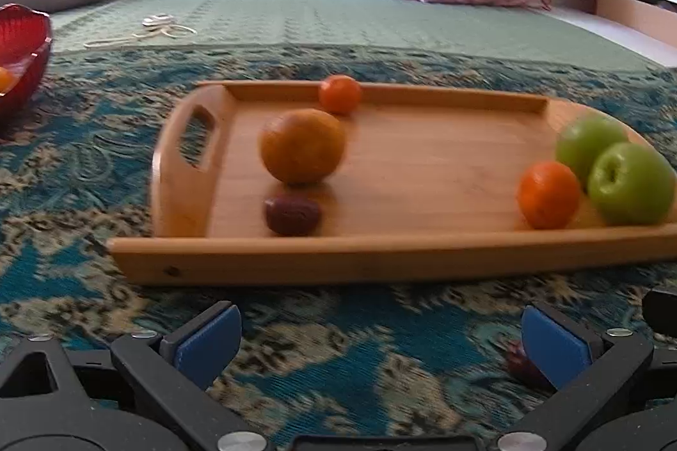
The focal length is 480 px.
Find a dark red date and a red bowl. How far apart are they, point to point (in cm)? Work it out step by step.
Dark red date: pixel (293, 214), depth ≈ 24.2 cm
Red bowl: pixel (23, 31), depth ≈ 41.4 cm
Offset across the image ≈ 42.0 cm
Depth offset = 41.4 − 24.2 = 17.2 cm
Distance = √(offset across the image² + depth offset²) = √(42.0² + 17.2²) = 45.4 cm
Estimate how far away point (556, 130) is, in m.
0.439
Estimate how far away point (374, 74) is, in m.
0.545
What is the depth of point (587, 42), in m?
1.020
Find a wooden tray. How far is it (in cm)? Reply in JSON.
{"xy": [432, 171], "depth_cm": 33.2}
